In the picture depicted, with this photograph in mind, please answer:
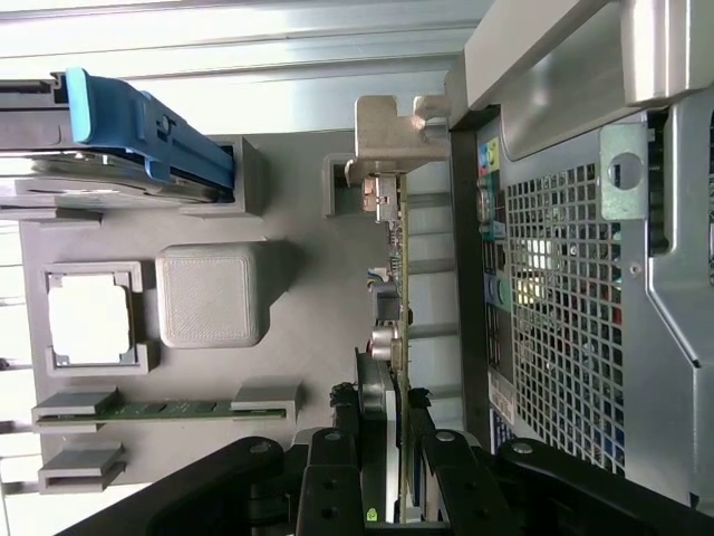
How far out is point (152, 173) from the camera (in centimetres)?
12.8

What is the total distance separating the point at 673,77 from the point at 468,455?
98 millimetres

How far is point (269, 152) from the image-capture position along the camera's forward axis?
25.4cm

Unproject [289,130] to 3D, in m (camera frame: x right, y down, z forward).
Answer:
(-0.039, -0.085, 0.259)

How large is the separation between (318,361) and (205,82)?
17.8cm

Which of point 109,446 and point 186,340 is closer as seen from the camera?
point 186,340

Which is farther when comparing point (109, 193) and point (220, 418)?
point (220, 418)

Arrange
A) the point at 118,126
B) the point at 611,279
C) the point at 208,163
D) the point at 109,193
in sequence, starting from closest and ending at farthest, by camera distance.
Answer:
1. the point at 118,126
2. the point at 611,279
3. the point at 109,193
4. the point at 208,163

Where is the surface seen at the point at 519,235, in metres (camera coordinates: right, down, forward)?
(0.074, -0.017, 0.198)

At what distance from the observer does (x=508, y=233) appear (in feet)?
0.69

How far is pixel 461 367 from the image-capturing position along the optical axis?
0.26 meters

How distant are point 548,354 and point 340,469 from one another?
0.12m

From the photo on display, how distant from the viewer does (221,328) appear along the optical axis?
0.12 meters

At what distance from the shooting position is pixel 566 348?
16.2cm

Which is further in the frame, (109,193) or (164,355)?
(164,355)

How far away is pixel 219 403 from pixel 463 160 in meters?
0.20

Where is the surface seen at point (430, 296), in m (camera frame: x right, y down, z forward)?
(0.045, 0.014, 0.269)

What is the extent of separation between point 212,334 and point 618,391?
0.394ft

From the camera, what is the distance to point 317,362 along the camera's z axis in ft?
0.88

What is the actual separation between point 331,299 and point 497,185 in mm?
113

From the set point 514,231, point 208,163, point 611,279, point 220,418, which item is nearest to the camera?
point 611,279

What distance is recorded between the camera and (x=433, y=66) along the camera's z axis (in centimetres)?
25.5

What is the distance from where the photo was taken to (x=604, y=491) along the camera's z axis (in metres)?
0.08
